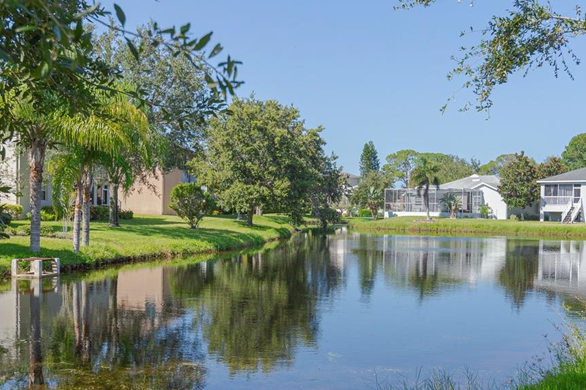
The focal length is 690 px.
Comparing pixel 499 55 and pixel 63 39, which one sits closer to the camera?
pixel 63 39

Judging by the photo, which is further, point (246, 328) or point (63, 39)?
point (246, 328)

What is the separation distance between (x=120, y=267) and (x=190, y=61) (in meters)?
26.7

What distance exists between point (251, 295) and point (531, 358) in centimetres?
1049

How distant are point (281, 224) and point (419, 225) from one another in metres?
16.3

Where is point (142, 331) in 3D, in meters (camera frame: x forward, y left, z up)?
(14.90, 3.26, -2.96)

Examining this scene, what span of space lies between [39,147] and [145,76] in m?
24.9

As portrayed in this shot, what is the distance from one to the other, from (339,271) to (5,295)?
48.2 feet

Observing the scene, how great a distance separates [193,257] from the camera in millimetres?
35929

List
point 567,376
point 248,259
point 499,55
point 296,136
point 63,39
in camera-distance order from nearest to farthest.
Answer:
point 63,39 < point 567,376 < point 499,55 < point 248,259 < point 296,136

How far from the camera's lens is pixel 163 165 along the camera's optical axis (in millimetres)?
46398

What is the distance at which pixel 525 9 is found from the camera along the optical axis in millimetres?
10739

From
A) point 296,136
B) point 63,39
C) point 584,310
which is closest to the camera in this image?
point 63,39

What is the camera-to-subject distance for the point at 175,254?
3532cm

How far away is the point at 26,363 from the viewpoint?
11645 millimetres

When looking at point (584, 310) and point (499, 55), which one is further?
point (584, 310)

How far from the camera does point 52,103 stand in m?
5.30

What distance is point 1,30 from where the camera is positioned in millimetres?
3062

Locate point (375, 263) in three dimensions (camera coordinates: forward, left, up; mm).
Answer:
(34924, -4170, -3505)

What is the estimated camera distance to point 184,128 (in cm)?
540

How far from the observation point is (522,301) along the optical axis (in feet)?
69.7

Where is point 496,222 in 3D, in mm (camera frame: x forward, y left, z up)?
(76366, -22450, -3145)

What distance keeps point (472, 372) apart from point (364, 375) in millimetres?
1842
